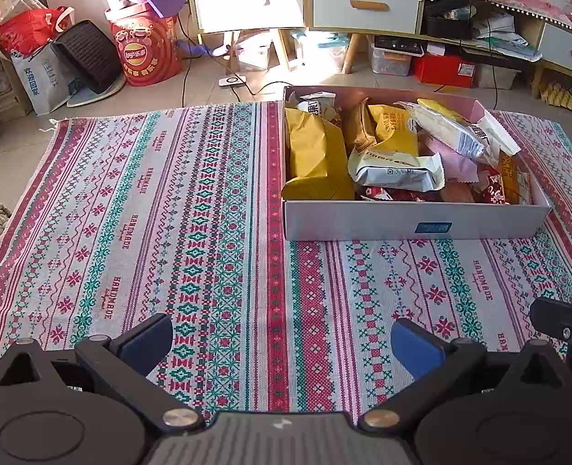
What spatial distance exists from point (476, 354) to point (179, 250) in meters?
0.254

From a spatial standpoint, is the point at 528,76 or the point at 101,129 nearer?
the point at 101,129

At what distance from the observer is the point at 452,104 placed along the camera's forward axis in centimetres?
37.9

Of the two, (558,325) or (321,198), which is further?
(321,198)

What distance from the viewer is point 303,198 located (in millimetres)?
260

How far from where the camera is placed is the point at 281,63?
45.95 inches

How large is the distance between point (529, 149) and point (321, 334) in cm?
39.4

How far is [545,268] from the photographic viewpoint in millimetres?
257

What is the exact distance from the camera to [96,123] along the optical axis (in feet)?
1.389

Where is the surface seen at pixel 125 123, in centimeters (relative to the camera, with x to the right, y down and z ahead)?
(-22.3, -15.3, 42.1)

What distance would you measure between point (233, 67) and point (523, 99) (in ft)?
4.000

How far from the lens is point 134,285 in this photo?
10.45 inches

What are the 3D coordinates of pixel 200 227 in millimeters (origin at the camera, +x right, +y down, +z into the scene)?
(-77, -5, 304)

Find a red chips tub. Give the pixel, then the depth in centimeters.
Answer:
(146, 50), 109.1 centimeters

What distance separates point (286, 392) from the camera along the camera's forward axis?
0.211 m

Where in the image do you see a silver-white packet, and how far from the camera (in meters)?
(398,169), 0.257 meters

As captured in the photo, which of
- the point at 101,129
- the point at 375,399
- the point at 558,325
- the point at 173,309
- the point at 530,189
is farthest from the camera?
the point at 101,129

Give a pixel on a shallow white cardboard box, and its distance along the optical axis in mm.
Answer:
(412,220), 262 mm

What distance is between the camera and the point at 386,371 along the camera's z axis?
0.695 ft

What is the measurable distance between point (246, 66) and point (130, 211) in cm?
106.0
